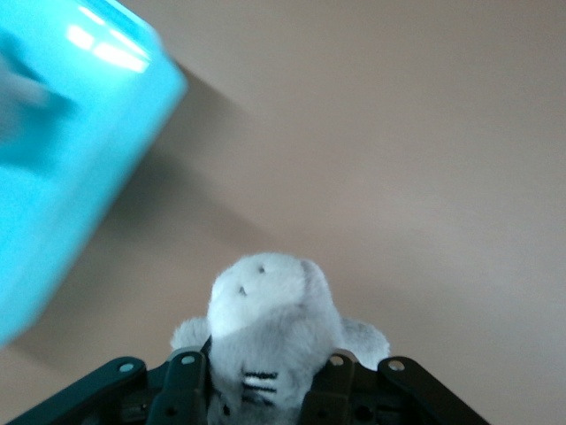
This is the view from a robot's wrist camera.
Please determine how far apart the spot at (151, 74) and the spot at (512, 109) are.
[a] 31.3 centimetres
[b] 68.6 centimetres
a
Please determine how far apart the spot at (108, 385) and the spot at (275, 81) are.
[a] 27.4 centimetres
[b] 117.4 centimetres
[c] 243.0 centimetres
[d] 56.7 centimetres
a
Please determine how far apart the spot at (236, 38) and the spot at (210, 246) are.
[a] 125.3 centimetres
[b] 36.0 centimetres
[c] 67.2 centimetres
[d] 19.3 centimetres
d
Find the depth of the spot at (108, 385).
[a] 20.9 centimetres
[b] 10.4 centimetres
b
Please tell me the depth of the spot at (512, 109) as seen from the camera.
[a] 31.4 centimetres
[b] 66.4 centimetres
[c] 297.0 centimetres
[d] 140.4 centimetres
a
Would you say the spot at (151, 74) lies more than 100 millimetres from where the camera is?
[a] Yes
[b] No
a
